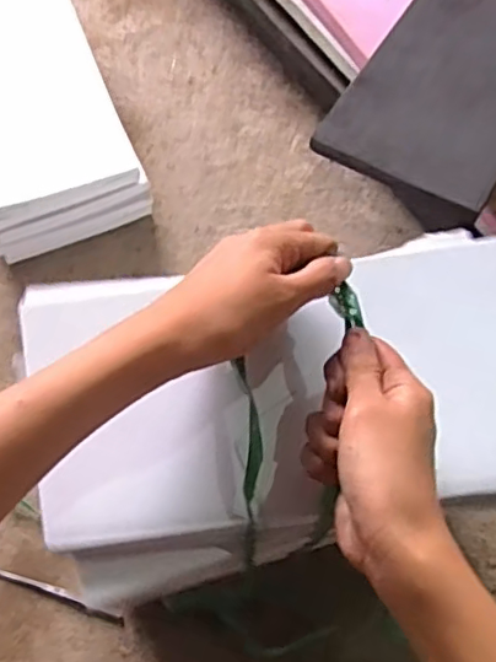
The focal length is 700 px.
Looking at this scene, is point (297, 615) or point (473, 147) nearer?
point (297, 615)

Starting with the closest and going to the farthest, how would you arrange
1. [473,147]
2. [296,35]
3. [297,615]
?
[297,615] < [473,147] < [296,35]

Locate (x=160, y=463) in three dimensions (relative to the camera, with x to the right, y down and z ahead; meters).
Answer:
(-0.048, 0.073, 0.368)

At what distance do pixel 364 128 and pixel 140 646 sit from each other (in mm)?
479

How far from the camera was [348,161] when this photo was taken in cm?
63.8

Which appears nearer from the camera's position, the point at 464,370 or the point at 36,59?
the point at 464,370

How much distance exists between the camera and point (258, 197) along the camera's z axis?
738 millimetres

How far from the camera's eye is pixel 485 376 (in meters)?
0.403

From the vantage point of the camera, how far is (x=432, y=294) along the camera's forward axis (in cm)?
42.2

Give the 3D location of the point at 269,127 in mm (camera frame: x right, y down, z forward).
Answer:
(19, -207, 777)

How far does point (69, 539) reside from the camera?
34.4cm

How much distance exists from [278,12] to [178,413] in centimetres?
53.2

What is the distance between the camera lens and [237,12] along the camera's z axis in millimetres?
841

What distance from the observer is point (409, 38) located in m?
0.701

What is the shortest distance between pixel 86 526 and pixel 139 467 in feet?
0.138

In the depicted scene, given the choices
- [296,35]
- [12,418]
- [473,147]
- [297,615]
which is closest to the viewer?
[12,418]

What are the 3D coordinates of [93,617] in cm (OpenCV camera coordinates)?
(-12.9, 24.0, 54.7)

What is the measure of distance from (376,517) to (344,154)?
417 millimetres

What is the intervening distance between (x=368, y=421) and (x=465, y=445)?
0.359 feet

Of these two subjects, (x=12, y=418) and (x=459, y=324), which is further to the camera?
(x=459, y=324)

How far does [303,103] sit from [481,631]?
630 mm

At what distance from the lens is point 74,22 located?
0.706 meters

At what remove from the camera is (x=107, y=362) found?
286 millimetres
